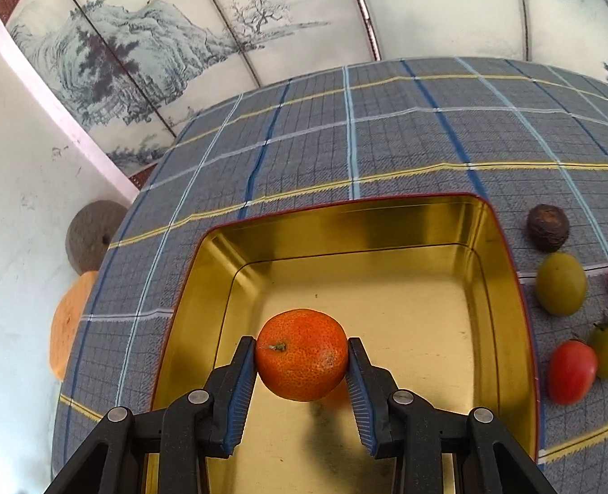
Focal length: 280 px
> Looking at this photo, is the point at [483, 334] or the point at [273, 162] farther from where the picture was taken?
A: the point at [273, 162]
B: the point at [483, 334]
A
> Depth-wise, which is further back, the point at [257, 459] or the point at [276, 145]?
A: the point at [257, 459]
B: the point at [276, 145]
B
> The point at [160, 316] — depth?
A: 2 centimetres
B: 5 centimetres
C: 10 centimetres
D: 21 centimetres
D
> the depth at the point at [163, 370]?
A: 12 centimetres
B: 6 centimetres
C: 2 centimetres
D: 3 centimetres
A
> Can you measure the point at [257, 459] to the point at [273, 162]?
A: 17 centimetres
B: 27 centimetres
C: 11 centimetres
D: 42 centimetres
B
